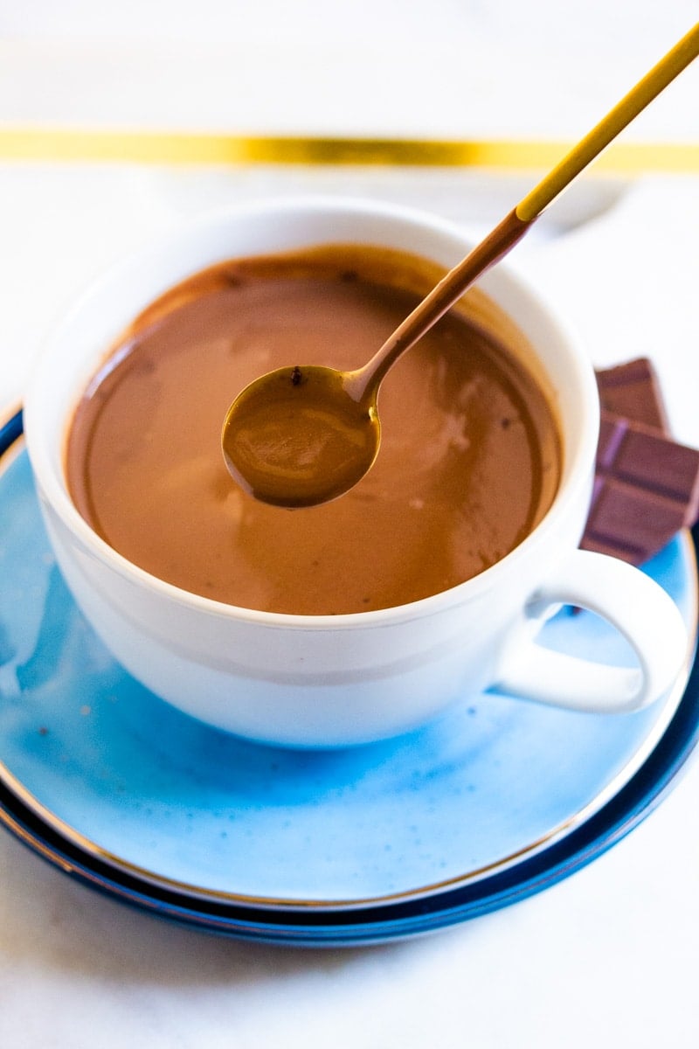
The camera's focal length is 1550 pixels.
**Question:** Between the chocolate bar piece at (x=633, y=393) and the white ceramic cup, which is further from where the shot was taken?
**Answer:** The farther one is the chocolate bar piece.

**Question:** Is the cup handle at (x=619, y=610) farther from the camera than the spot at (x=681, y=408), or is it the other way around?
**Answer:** The farther one is the spot at (x=681, y=408).

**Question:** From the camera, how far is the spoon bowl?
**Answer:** It's 269 millimeters away.

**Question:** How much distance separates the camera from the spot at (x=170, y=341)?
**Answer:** Close to 306 millimeters.

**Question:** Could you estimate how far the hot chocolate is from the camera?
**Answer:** Roughly 271 millimeters.

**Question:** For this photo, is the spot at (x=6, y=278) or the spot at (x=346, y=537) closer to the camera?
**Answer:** The nearer one is the spot at (x=346, y=537).

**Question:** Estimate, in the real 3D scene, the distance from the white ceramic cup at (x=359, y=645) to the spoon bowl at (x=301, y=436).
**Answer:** Around 47 millimeters.

